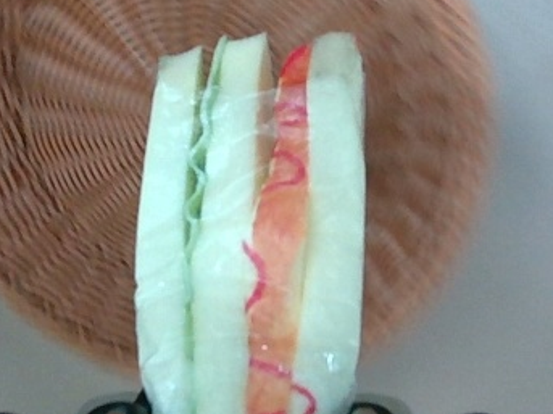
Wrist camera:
1. Which is more close to camera, the sandwich at (x=253, y=284) or the reddish-brown wicker basket at (x=41, y=24)?
The sandwich is closer to the camera.
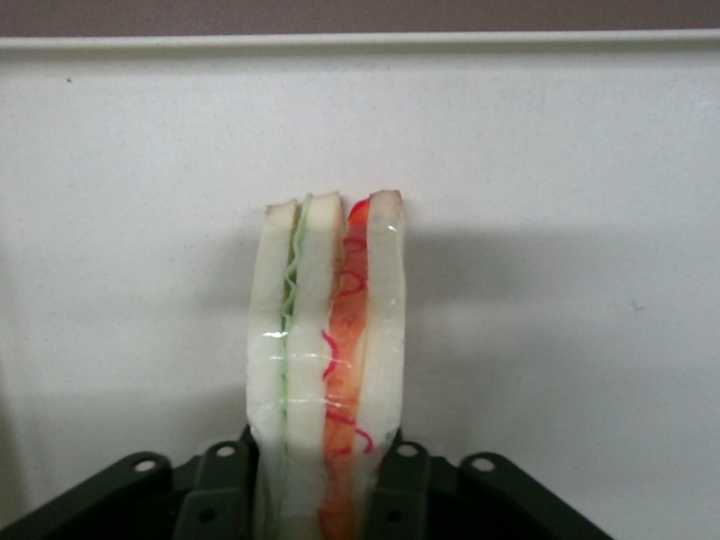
2. Which is more close to camera, the sandwich at (x=329, y=361) or point (x=269, y=50)?
The sandwich at (x=329, y=361) is closer to the camera.
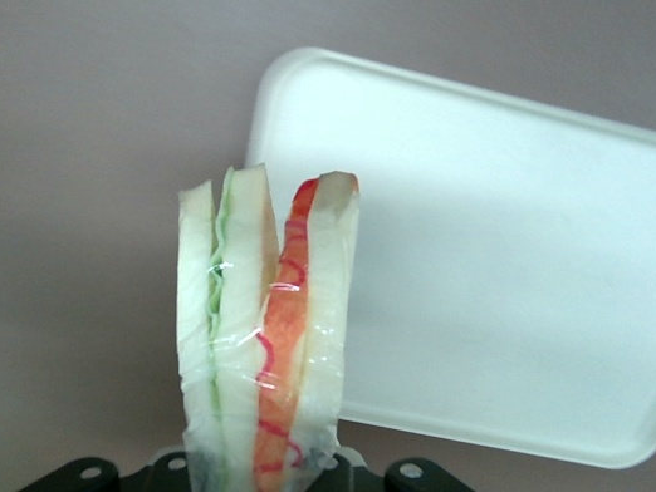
3. Which is more close to camera, point (x=508, y=289) or the sandwich at (x=263, y=374)?
The sandwich at (x=263, y=374) is closer to the camera.
